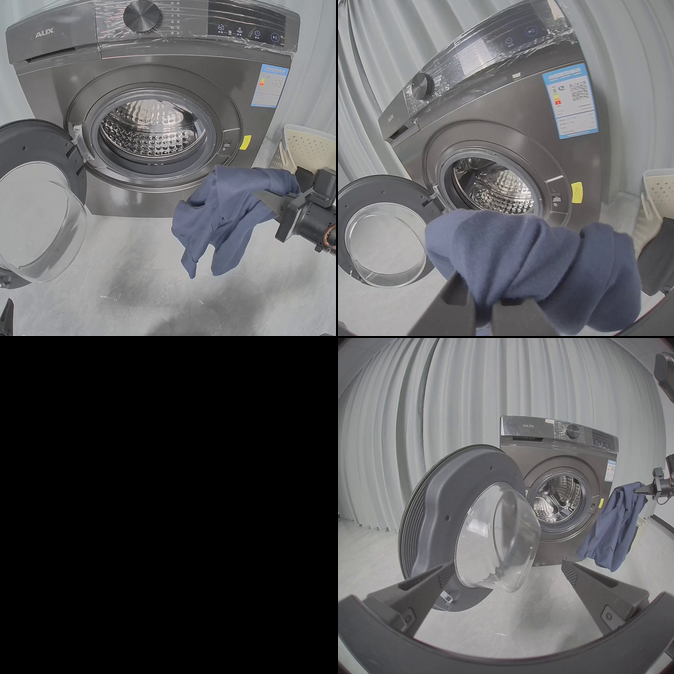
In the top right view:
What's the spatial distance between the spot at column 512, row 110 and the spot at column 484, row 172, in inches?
About 20.8 in apart.

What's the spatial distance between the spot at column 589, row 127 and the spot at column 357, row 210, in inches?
About 24.0 in apart.

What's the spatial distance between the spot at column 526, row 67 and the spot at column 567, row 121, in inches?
About 4.3 in apart.

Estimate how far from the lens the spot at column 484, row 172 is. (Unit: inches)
Its depth is about 29.1 in.

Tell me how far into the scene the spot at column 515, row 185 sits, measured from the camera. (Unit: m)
Approximately 0.685 m.

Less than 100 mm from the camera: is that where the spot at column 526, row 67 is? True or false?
false

